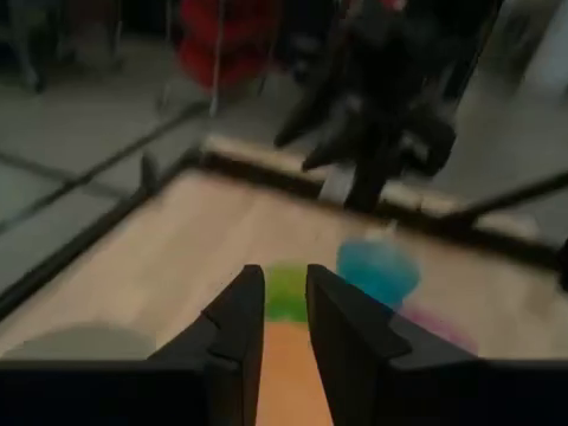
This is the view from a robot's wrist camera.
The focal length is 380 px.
How long would a straight line from pixel column 459, row 44 to pixel column 337, row 284 be (centimeters)? Roughly is fine. Spell it out. -> Thirty-four centimetres.
How far is pixel column 105, row 342 from me, looking through this camera (centimeters)? Roughly is fine. Spell it out. -> Thirty-four centimetres.
From this vantage point, how far off is pixel column 413, row 269 (centimeters)? Roughly is fine. Spell it out. -> Fifty-eight centimetres.
Which is the closer of the two, pixel column 389, row 369 or pixel column 0, row 162? -> Pixel column 389, row 369.
